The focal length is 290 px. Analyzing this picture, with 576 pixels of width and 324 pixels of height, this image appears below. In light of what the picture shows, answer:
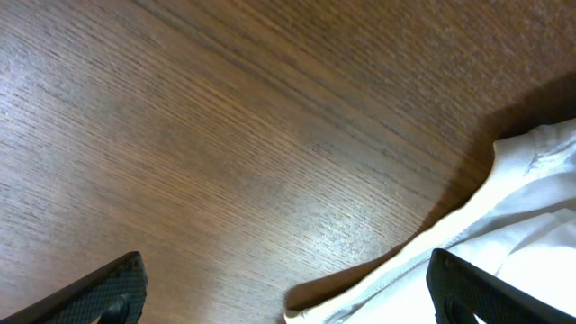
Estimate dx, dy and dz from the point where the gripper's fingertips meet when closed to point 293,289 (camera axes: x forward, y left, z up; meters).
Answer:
(0.097, -0.004, -0.050)

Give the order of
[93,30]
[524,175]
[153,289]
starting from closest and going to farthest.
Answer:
1. [93,30]
2. [524,175]
3. [153,289]

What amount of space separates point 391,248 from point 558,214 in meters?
0.086

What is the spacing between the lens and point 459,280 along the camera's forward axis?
3.08 inches

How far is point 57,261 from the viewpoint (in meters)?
0.174

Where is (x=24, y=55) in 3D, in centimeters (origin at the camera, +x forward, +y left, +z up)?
(11.5, 10.5, 4.3)

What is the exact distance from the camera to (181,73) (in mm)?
120

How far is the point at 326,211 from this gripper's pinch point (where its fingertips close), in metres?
0.068

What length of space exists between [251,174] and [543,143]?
5.19 inches

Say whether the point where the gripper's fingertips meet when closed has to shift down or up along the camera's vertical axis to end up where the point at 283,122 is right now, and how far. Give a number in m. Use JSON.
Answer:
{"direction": "up", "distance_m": 0.052}

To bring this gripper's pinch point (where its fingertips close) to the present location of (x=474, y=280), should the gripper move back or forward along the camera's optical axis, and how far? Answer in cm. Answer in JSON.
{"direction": "back", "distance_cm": 2.3}

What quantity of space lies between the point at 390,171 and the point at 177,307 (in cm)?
16.7

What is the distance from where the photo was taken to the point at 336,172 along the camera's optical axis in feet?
0.481

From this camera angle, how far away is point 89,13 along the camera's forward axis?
0.355 ft

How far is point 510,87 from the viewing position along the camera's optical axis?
0.416ft

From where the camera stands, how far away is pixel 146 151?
138 millimetres

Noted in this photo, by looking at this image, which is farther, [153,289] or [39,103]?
[153,289]

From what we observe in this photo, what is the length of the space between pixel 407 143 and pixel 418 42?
0.045 metres

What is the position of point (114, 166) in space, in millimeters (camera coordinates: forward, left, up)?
(142, 85, -2)

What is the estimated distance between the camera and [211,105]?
0.128 m

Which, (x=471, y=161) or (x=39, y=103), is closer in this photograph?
(x=39, y=103)

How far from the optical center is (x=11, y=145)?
13.5 cm

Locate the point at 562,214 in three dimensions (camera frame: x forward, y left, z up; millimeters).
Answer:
(149, -141, -27)

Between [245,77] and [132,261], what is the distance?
7.9 cm

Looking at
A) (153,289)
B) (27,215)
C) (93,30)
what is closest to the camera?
(93,30)

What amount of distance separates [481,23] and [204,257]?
0.588ft

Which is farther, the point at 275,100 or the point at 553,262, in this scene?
the point at 553,262
